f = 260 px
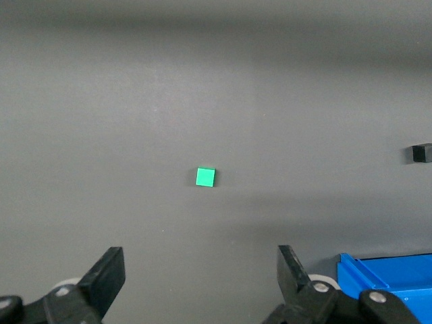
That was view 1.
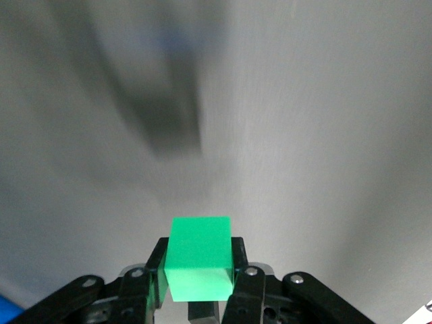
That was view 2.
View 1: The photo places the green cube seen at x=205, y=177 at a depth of 56 centimetres.
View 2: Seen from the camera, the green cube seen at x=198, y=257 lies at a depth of 14 centimetres.
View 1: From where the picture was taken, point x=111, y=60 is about 55 centimetres away.
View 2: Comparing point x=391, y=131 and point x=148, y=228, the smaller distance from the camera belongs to point x=391, y=131.
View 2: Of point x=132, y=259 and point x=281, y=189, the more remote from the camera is point x=132, y=259.
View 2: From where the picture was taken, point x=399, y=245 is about 31 centimetres away.
